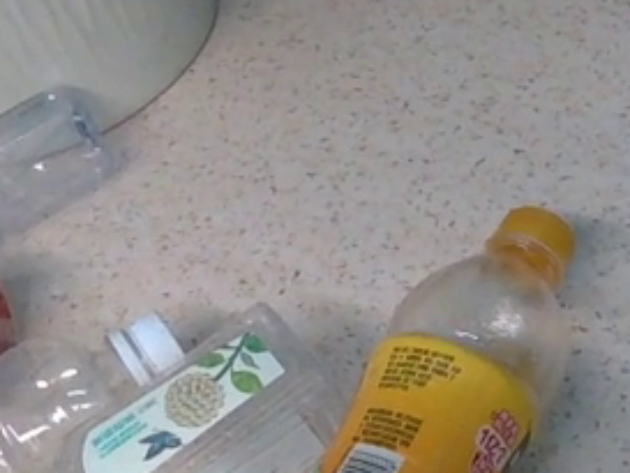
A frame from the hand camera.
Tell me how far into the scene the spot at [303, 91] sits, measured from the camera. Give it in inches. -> 20.3 in
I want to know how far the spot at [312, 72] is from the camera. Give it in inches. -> 20.7 in
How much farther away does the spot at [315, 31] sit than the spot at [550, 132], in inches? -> 4.4 in
